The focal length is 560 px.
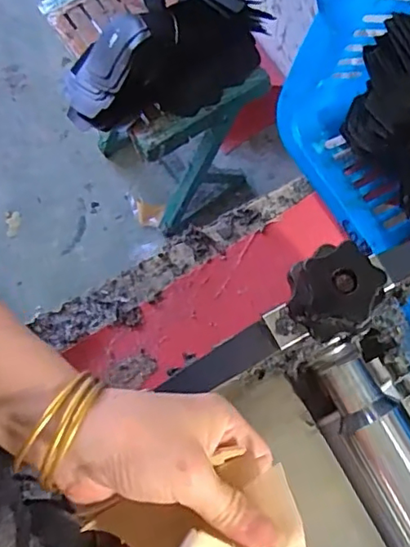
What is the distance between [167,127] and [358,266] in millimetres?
664

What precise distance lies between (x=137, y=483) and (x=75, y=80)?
0.76 metres

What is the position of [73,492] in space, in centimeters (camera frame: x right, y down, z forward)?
(-6.3, 10.4, 27.7)

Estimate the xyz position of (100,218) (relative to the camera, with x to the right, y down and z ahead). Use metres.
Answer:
(-0.256, -0.138, 1.391)

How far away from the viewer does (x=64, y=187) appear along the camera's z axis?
55.85 inches

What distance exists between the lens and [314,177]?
592 millimetres

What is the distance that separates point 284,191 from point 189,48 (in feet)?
1.18

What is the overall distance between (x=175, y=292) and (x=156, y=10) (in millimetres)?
510

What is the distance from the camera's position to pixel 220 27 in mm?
829

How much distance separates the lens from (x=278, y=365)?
1.058ft

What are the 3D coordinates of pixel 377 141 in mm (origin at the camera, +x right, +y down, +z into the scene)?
(179, -136, 567)

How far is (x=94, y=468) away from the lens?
0.872 ft

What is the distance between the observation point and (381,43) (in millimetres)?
534

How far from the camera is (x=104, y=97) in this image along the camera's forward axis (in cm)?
85.0

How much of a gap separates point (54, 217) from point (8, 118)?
279mm

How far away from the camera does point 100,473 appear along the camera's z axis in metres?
0.27

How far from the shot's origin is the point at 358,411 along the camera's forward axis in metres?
0.34
